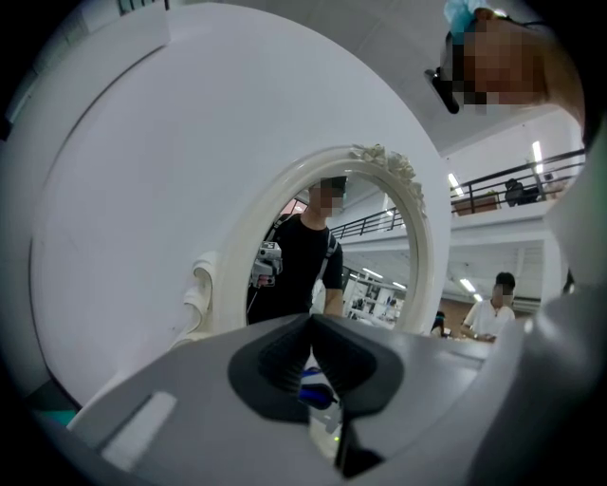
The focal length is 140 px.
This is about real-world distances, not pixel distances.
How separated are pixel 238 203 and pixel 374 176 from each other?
1.034 ft

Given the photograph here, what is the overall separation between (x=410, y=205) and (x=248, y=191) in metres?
0.409

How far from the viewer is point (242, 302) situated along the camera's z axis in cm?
21.3

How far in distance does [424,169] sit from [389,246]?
2.881 meters

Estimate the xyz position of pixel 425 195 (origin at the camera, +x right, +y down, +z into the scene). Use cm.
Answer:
(43.0, -17.5, 42.0)

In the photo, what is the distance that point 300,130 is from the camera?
25.1cm

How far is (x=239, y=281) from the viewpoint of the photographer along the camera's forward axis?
206mm

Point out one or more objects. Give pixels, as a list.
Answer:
- mirror (332, 255)

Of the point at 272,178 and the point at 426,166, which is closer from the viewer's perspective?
the point at 272,178

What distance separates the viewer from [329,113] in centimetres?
28.5

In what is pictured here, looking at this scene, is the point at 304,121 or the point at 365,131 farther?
the point at 365,131

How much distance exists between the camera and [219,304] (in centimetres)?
18.6

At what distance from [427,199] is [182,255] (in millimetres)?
705

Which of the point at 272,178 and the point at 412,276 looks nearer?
the point at 272,178

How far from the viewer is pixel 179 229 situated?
0.185 meters

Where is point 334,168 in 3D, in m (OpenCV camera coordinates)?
(0.055, -0.151, 0.268)

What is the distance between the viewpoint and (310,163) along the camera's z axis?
24.3 cm

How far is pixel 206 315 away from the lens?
180mm
